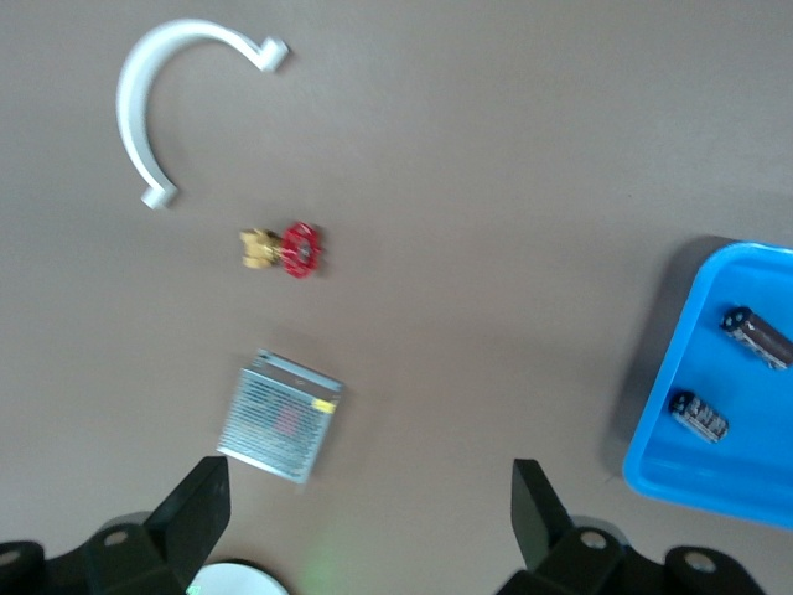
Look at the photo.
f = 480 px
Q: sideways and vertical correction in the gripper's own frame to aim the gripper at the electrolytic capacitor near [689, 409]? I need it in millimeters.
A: It's 280 millimeters right and 62 millimeters down.
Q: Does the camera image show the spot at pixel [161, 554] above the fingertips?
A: No.
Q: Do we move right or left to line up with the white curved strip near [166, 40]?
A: Left for the white curved strip near [166, 40].
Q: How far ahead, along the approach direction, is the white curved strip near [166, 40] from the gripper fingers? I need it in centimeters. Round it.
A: Approximately 28 centimeters.
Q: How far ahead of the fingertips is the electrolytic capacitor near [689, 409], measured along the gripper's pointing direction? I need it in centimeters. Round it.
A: 28 centimeters ahead.
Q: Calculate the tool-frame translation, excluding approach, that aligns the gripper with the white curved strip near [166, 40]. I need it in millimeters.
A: It's 197 millimeters left and 271 millimeters up.
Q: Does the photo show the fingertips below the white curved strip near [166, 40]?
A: Yes.
